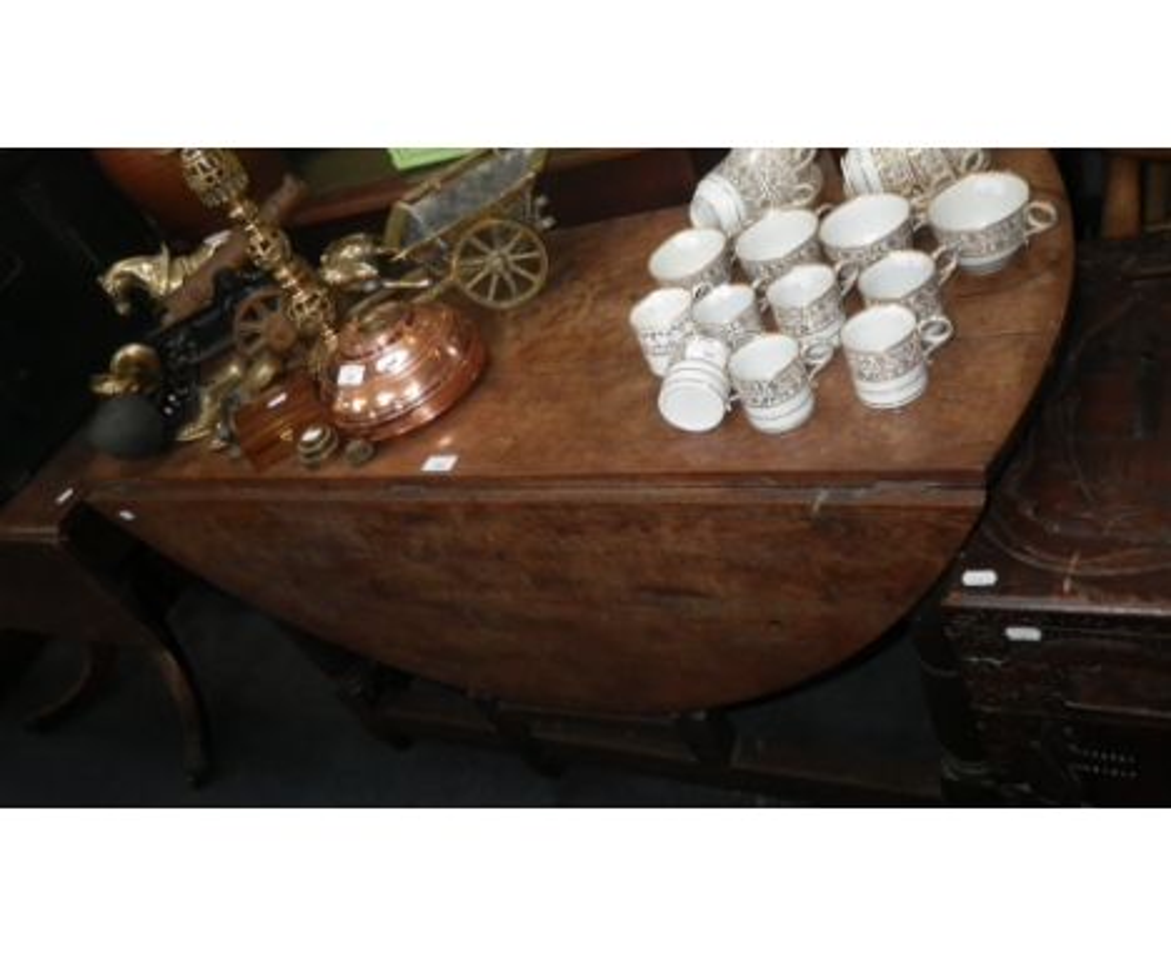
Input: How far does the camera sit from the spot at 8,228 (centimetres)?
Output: 198 centimetres
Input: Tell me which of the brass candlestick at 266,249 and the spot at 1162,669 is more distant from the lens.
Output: the brass candlestick at 266,249
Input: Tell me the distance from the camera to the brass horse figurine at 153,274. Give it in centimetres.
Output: 178 centimetres
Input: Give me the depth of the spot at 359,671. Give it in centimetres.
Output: 203 centimetres
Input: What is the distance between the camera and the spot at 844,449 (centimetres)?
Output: 136 centimetres
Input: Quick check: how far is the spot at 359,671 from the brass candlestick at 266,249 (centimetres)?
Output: 63 centimetres
